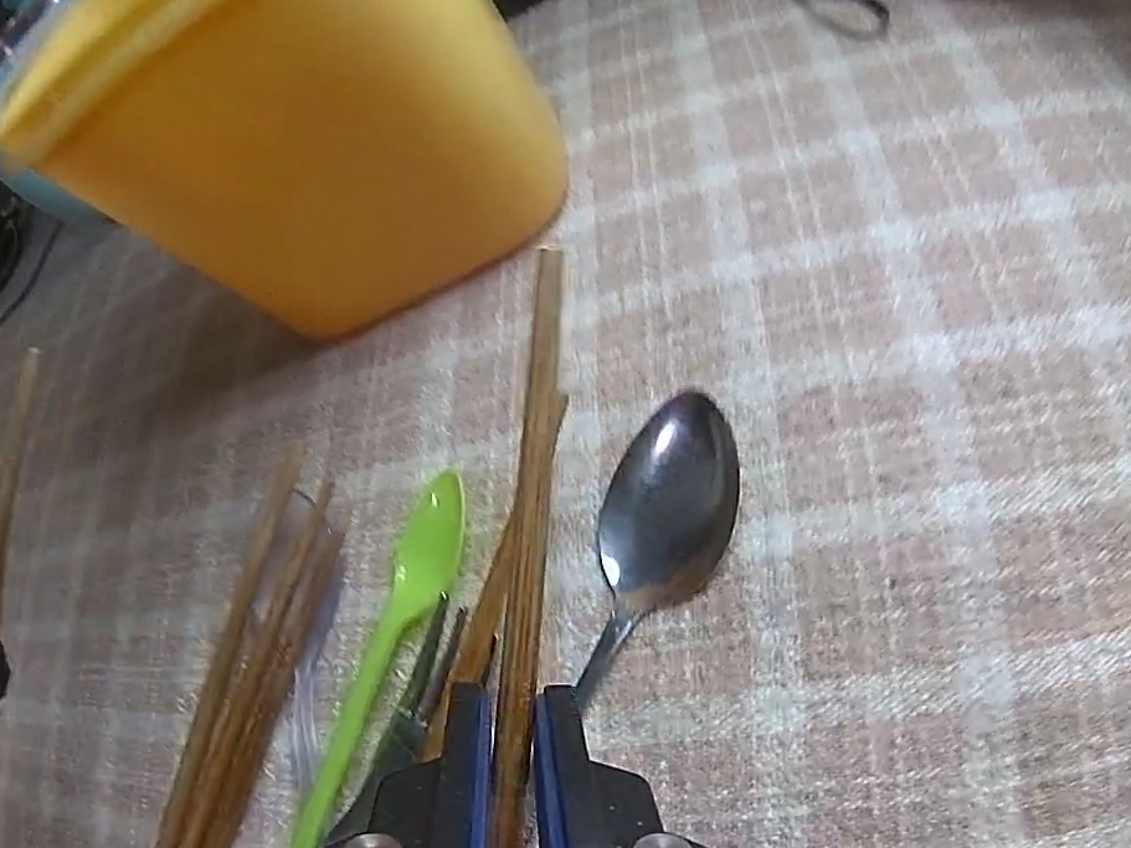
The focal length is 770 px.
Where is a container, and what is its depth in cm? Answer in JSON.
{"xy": [294, 91], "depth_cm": 16.8}
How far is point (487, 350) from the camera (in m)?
0.23
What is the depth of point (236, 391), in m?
0.29
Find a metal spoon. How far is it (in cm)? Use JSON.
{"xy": [667, 517], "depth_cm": 17.0}
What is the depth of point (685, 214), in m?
0.22
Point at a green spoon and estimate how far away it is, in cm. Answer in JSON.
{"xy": [432, 533], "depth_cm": 20.9}
